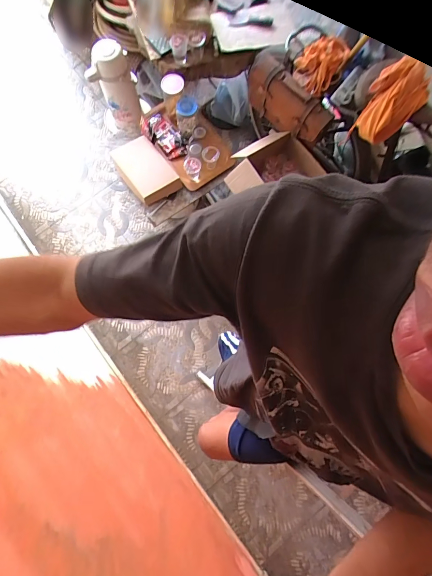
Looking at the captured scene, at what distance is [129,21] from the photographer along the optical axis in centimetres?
161.3

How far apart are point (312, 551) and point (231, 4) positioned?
2.511 m

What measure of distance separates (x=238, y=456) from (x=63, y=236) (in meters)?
1.535

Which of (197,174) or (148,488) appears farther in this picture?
(197,174)

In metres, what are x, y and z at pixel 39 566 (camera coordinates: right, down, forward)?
(-0.293, 0.463, 0.579)

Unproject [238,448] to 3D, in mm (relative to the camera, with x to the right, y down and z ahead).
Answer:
(53, 375, 813)

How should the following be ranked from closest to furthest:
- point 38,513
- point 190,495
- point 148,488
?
point 38,513, point 148,488, point 190,495

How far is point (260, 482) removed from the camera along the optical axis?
1605mm

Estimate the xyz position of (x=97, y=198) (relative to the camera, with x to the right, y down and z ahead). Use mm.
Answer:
(-661, -496, 1934)

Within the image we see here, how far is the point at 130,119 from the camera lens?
5.623 ft

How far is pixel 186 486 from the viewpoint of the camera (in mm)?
1469

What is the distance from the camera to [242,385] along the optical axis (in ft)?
1.953

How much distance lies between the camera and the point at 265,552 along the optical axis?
1.572 metres

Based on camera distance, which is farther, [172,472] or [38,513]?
[172,472]

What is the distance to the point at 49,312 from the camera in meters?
0.340

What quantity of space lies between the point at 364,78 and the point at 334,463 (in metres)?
1.087

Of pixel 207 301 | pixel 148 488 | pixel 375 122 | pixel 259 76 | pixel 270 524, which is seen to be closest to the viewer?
pixel 207 301

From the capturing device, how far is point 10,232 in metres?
1.860

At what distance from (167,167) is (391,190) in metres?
1.352

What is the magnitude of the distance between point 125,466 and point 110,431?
136 millimetres

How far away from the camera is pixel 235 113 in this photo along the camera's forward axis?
1.958m

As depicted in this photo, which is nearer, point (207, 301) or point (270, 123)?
point (207, 301)

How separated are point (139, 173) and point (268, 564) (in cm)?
180.8
